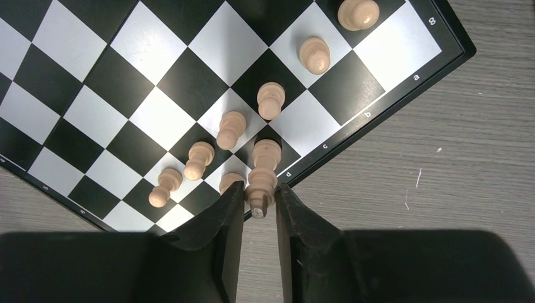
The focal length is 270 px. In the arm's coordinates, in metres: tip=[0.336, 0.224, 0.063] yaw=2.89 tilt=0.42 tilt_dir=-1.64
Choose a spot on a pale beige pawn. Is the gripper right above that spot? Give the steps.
Pale beige pawn: pixel (170, 178)
Spot straight below the gripper: (258, 187)
Gap right in the image: about -0.063 m
Gap up in the image: about -0.013 m (measured in the arm's xy plane; from this camera angle, the point appears above the landing spot)
Image right, in the arm's axes = (cos(yaw), sin(yaw)) = (cos(2.89), sin(2.89)) = (-0.969, 0.249)
Image up, in the arm's axes = (-sin(yaw), cos(yaw)) = (-0.249, -0.969)
Move = gap right * image right + gap up * image up = -0.063 * (-0.969, 0.249) + (-0.013) * (-0.249, -0.969) = (0.064, -0.003) m
Goal = tip + move = (0.336, 0.224) + (0.064, -0.003) = (0.400, 0.221) m
Distance to move = sqrt(0.064^2 + (-0.003)^2) = 0.064 m
Lined up (within 0.02 m)? 0.064 >= 0.02, so no
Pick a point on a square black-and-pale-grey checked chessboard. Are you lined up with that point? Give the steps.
Square black-and-pale-grey checked chessboard: pixel (127, 72)
Spot straight below the gripper: (258, 187)
Gap right in the image: about -0.080 m
Gap up in the image: about 0.055 m
Image right, in the arm's axes = (cos(yaw), sin(yaw)) = (cos(2.89), sin(2.89)) = (-0.969, 0.249)
Image up, in the arm's axes = (-sin(yaw), cos(yaw)) = (-0.249, -0.969)
Move = gap right * image right + gap up * image up = -0.080 * (-0.969, 0.249) + 0.055 * (-0.249, -0.969) = (0.064, -0.073) m
Goal = tip + move = (0.336, 0.224) + (0.064, -0.073) = (0.400, 0.151) m
Distance to move = sqrt(0.064^2 + (-0.073)^2) = 0.097 m
Lined up (within 0.02 m)? 0.097 >= 0.02, so no
